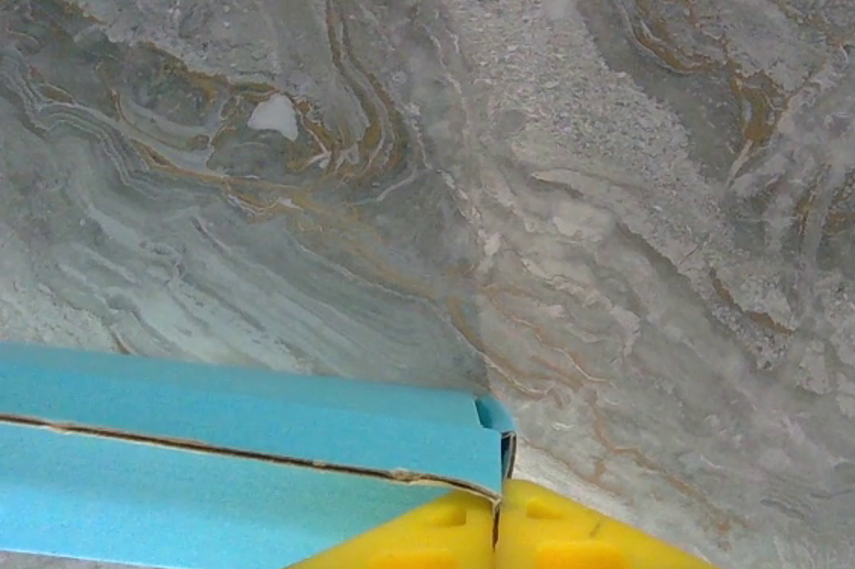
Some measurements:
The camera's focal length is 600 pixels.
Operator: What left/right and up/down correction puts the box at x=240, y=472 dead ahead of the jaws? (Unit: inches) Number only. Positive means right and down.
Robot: -1.6, -0.2
